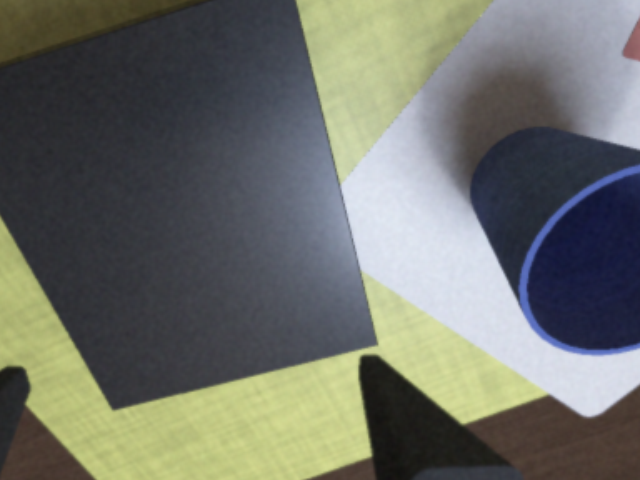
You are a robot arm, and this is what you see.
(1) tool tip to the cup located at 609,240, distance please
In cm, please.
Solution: 23.9 cm
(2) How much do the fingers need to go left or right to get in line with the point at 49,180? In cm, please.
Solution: left 7.6 cm
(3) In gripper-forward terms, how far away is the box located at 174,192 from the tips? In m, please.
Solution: 0.122 m
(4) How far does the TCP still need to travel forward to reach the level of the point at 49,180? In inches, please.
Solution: 4.7 in
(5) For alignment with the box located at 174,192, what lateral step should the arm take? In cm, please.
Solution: left 2.1 cm
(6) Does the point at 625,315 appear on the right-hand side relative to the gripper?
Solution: yes
